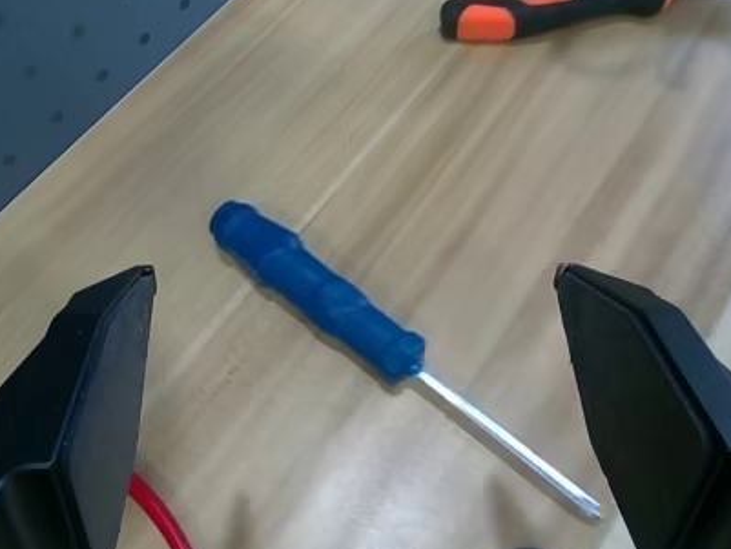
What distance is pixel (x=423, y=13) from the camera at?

12.3 inches

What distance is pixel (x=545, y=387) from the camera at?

9.3 inches

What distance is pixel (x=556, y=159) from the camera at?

10.9 inches

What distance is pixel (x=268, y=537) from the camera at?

8.6 inches

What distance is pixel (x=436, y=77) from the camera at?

11.7 inches

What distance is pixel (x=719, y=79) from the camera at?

11.5 inches

